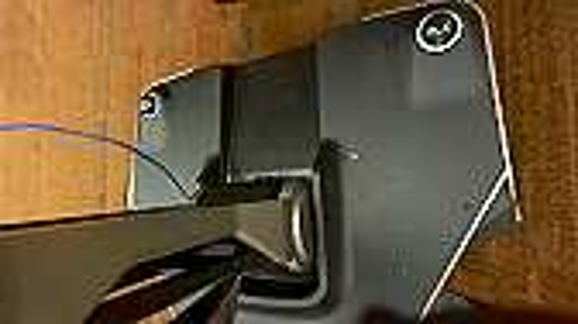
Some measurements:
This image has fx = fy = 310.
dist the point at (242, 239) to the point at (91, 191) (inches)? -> 43.7 inches
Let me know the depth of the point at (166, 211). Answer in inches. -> 8.8 inches
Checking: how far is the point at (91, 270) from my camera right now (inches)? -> 6.2 inches
